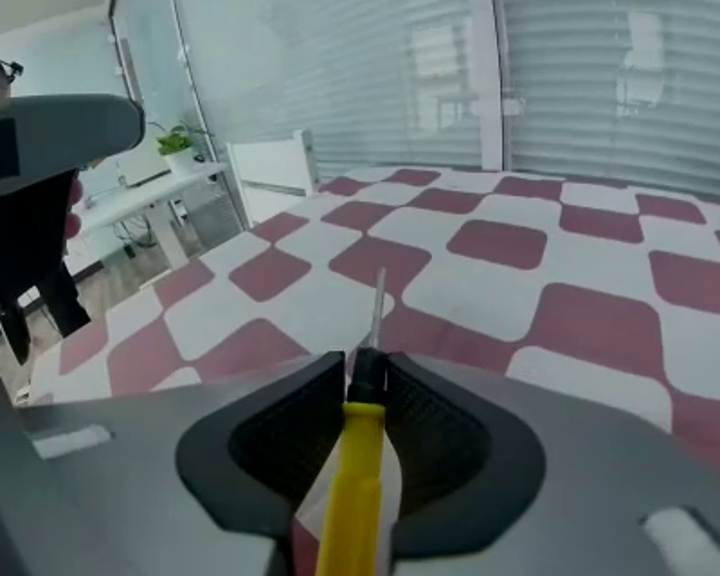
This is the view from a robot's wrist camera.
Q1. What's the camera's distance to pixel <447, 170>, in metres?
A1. approximately 0.38 metres

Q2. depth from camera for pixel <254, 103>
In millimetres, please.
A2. approximately 598 millimetres

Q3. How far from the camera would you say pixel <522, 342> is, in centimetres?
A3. approximately 14 centimetres

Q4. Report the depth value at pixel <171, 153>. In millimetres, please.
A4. approximately 710 millimetres

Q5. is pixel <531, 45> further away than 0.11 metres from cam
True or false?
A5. true

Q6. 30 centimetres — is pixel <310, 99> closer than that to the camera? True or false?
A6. false

